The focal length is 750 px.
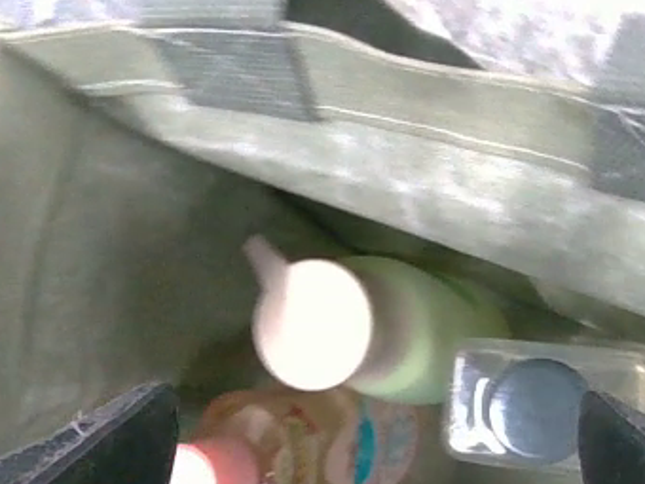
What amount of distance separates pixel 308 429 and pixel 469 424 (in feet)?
0.248

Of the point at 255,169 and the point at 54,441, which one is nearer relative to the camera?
the point at 54,441

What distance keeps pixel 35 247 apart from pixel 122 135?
1.78 inches

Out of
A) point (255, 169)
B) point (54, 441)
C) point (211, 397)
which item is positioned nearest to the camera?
point (54, 441)

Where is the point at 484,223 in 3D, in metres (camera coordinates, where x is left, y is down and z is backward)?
(-0.045, -0.005, -0.203)

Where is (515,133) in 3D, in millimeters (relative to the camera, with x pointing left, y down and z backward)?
(-45, -25, -173)

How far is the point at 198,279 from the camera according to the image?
307 millimetres

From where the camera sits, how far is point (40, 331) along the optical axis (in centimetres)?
22.9

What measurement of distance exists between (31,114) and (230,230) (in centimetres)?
11.3

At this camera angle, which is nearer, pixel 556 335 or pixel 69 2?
pixel 556 335

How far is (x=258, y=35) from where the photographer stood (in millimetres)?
179

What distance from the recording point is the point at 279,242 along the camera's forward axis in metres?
0.345

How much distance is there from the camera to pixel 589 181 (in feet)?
0.574

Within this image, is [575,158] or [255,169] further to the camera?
[255,169]

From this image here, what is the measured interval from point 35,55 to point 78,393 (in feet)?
0.363

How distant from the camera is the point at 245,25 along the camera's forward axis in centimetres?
17.8

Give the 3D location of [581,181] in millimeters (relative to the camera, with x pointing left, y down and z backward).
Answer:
(-62, -15, -176)

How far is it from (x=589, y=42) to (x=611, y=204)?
0.279 metres

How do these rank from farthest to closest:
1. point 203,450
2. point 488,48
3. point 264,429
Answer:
point 488,48, point 264,429, point 203,450

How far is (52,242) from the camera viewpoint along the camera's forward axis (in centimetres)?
22.7

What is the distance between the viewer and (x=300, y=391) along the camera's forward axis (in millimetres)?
328

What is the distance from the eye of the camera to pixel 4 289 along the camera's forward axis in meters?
0.211

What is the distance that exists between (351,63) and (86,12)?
1.545ft
